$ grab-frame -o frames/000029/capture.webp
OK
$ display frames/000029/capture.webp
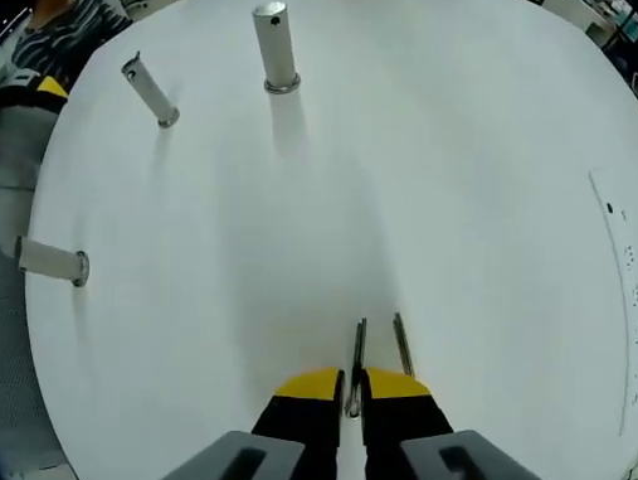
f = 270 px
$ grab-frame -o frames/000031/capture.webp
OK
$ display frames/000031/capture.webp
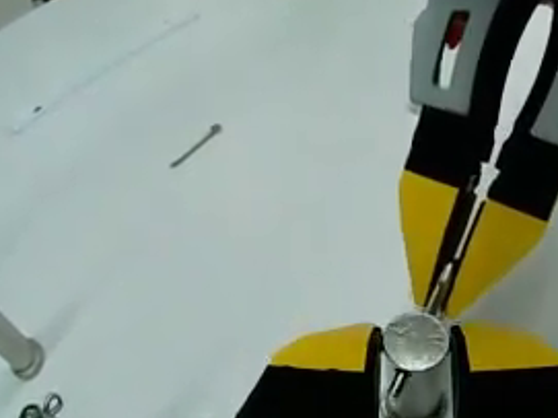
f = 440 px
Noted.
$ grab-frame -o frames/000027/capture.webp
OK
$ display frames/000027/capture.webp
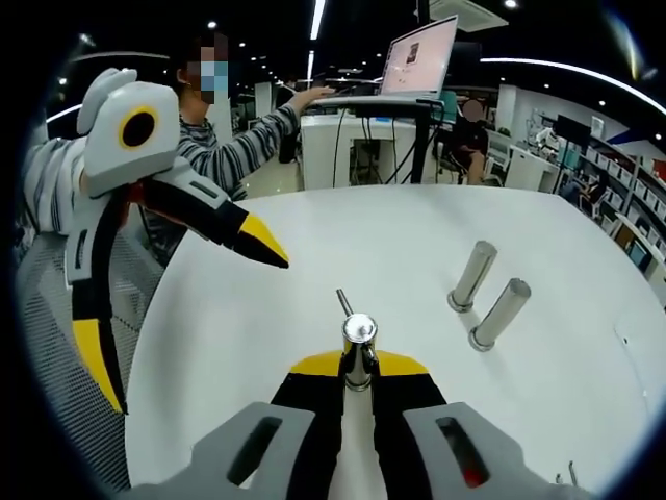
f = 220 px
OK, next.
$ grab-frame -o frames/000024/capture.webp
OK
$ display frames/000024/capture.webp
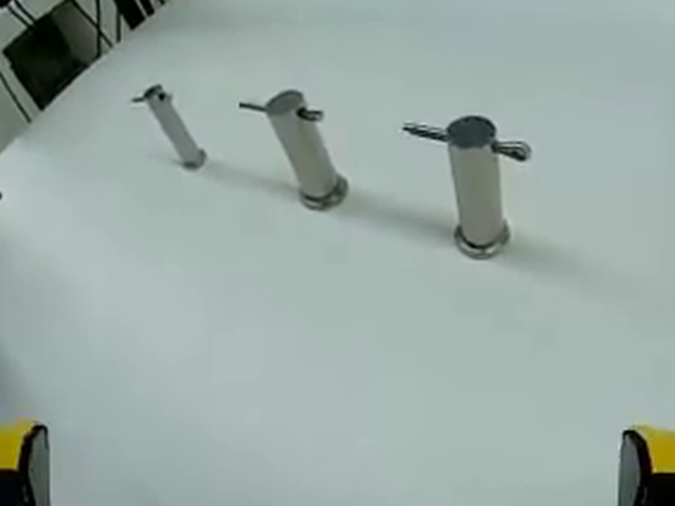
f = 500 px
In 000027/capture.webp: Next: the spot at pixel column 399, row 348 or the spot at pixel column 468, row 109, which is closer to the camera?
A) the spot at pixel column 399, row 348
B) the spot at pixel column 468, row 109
A
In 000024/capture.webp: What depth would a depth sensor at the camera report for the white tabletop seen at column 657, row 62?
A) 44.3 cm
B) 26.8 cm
B
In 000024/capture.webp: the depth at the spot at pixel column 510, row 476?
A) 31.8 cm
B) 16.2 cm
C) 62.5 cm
B
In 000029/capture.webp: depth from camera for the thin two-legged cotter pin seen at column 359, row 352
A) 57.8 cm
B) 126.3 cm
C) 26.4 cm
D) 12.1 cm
D
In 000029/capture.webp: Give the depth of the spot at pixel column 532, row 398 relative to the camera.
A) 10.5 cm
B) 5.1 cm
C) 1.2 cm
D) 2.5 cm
A
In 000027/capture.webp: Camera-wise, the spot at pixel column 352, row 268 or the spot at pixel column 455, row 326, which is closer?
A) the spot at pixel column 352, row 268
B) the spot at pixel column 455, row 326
B
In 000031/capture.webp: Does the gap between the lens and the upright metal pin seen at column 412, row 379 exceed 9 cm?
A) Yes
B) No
A
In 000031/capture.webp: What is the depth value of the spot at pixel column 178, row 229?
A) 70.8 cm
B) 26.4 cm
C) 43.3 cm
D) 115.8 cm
B
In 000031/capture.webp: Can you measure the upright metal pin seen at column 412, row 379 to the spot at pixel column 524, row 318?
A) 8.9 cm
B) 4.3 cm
A
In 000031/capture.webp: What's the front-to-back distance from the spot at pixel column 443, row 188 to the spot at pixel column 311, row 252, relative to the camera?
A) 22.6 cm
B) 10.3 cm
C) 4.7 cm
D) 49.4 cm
B
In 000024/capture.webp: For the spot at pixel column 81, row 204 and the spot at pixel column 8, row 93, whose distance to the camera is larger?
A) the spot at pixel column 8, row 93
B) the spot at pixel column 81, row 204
A
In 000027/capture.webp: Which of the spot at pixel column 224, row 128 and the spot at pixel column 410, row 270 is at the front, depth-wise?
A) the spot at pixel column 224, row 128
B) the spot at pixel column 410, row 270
B
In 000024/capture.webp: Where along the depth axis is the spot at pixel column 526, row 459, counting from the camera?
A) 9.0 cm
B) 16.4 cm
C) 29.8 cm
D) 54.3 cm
B
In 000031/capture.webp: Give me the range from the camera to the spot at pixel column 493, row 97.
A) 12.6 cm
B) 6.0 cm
A
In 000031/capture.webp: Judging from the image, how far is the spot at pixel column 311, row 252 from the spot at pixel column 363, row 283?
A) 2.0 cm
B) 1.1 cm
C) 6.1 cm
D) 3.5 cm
D
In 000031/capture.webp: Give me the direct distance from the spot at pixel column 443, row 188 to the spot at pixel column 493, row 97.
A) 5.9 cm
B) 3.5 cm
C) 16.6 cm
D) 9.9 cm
B
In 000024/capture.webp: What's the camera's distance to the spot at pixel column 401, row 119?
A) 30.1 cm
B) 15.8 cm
A
